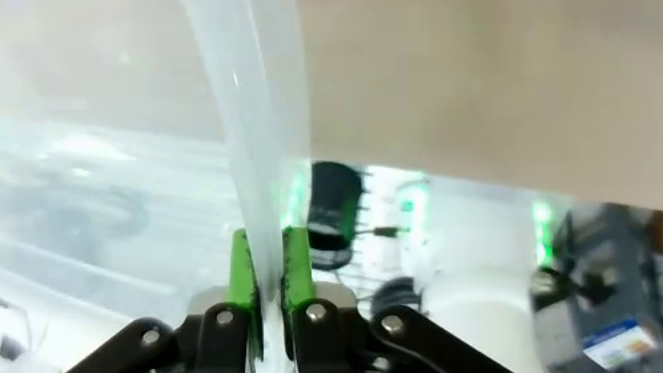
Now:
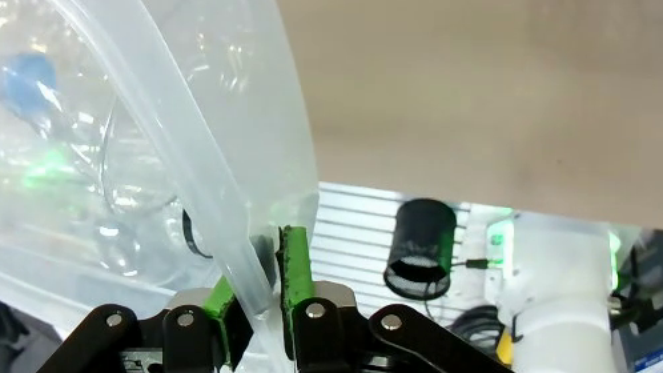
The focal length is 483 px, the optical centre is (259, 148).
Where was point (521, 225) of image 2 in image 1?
[433, 192]
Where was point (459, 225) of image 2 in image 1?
[366, 190]
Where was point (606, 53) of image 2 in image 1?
out of view
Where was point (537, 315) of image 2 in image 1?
[445, 289]
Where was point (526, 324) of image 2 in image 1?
[433, 299]
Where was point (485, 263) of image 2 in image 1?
[394, 231]
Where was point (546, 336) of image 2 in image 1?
[455, 313]
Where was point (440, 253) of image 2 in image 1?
[343, 220]
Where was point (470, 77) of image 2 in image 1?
[340, 21]
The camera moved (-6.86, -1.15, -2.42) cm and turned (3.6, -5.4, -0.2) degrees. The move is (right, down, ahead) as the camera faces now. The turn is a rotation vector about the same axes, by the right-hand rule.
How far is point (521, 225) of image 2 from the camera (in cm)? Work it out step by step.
Match in image 1: (433, 192)
Lens distortion: too large to triangulate
Depth by eye: about 49.2 cm
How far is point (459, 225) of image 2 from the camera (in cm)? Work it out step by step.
Match in image 1: (366, 190)
Lens distortion: too large to triangulate
Depth by eye: about 54.0 cm
